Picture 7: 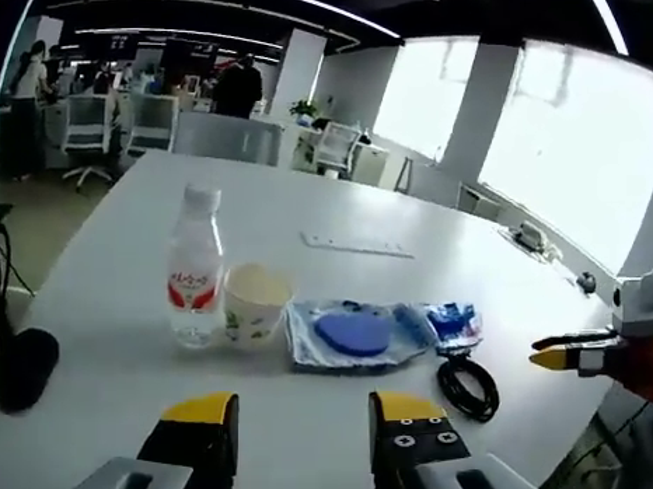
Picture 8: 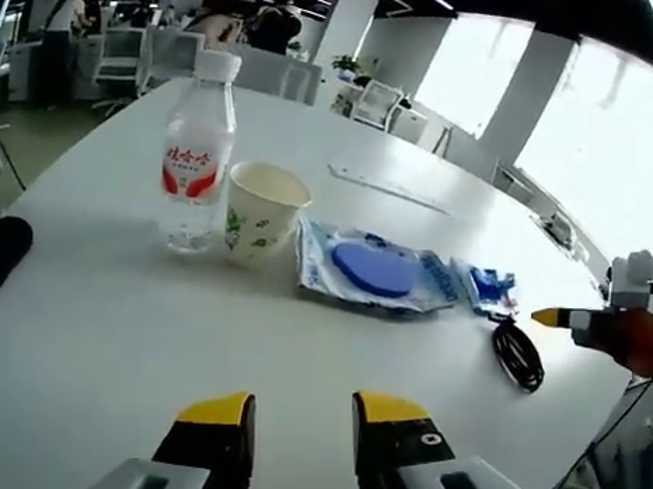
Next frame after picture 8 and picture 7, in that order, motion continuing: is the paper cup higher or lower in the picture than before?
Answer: lower
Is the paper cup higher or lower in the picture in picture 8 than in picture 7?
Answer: higher
